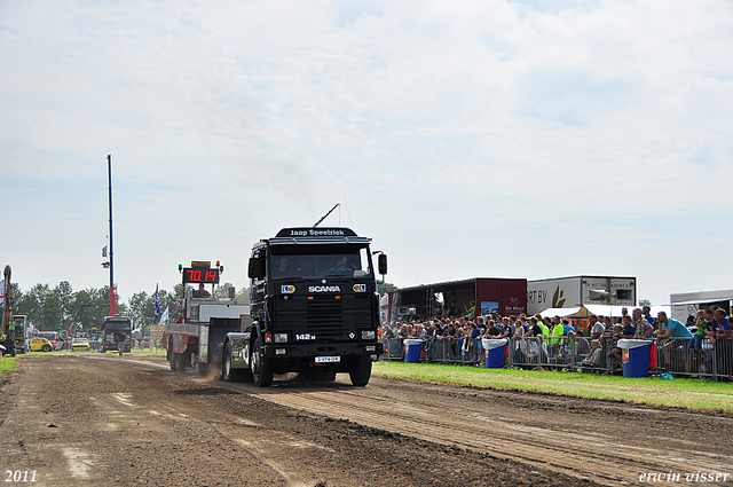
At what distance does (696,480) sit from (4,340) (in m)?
41.2

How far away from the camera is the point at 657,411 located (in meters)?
11.2

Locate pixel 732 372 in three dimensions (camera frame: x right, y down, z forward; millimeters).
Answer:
(7864, 2781, 16047)

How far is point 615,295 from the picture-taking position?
30922 millimetres

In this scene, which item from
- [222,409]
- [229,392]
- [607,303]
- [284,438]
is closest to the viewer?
[284,438]

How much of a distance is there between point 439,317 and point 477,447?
27.2 meters

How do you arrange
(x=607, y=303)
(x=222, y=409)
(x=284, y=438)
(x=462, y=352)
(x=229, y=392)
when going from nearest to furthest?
(x=284, y=438) < (x=222, y=409) < (x=229, y=392) < (x=462, y=352) < (x=607, y=303)

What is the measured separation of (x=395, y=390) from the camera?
621 inches

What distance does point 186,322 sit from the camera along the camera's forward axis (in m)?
25.6

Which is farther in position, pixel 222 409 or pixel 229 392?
pixel 229 392

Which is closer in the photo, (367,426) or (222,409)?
(367,426)

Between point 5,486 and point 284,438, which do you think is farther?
point 284,438

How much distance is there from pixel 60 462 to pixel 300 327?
8.61 metres

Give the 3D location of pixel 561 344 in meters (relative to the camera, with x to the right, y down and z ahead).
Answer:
(5.49, 2.83, 20.98)

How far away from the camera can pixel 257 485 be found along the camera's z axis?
20.5 ft

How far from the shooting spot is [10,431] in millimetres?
9398

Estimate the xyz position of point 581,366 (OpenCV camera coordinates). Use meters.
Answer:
(5.78, 3.30, 20.11)

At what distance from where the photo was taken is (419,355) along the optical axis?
94.0ft

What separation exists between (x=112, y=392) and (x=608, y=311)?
19654 millimetres

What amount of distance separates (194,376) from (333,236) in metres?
8.52

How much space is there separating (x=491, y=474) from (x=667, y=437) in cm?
316

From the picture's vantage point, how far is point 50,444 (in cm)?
838

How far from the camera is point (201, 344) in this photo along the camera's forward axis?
21.7 m
